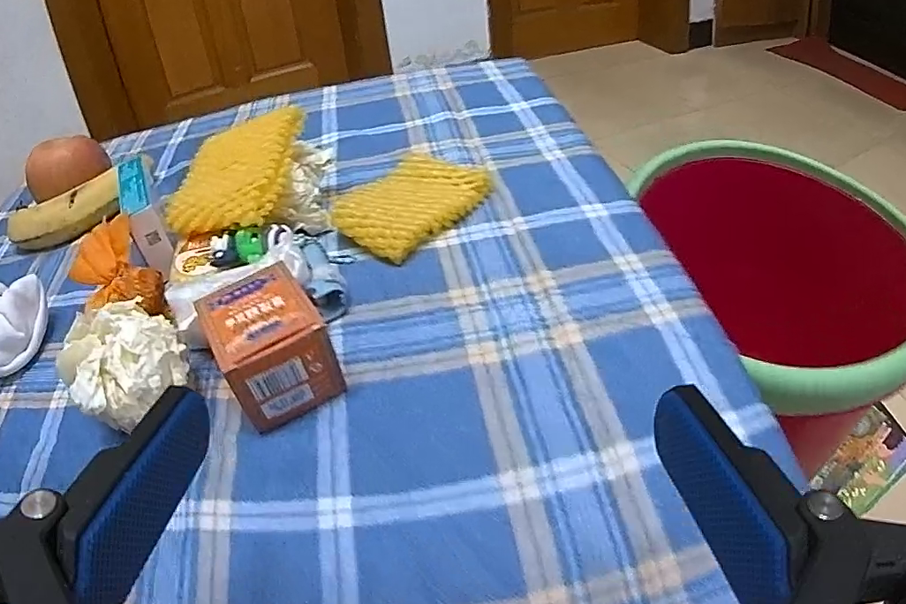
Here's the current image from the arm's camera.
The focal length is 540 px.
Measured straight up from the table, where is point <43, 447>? 0.0 centimeters
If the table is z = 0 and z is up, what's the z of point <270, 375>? 3.1 centimeters
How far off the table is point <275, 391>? 2.1 centimeters
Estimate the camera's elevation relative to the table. 18.4 centimeters
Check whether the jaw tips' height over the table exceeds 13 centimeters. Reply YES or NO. NO
